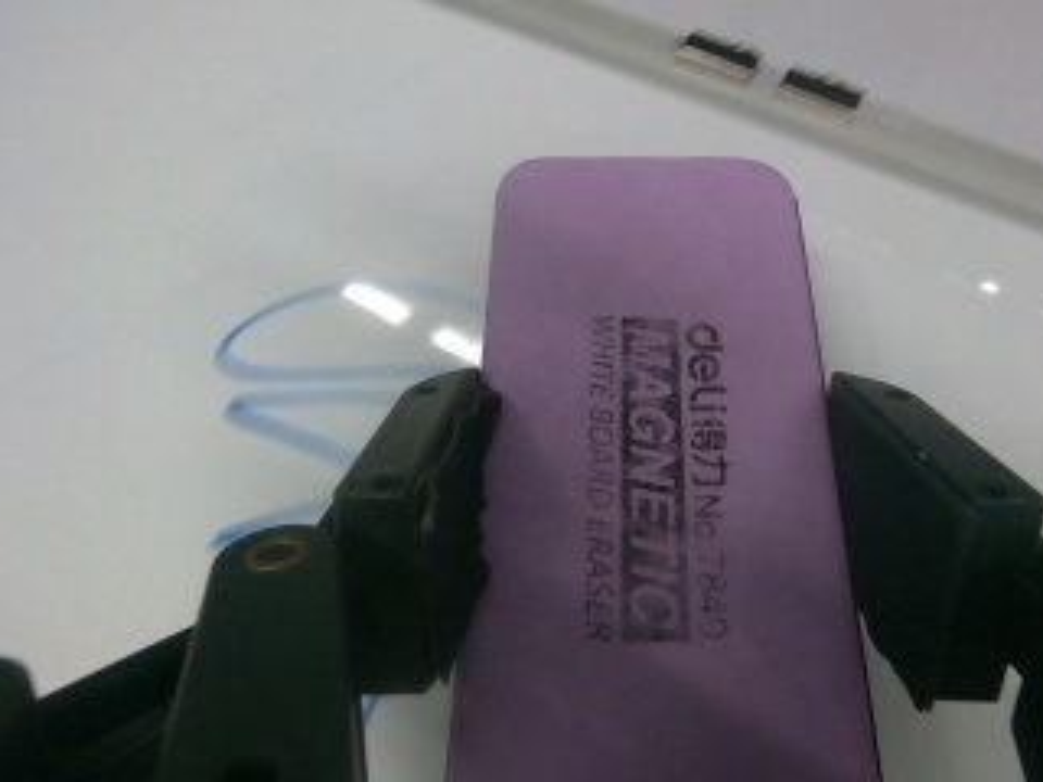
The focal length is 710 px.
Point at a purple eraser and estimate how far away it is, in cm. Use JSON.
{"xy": [663, 653], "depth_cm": 7.6}
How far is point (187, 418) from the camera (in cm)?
13.1
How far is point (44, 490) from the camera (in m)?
0.13
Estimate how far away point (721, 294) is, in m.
0.09
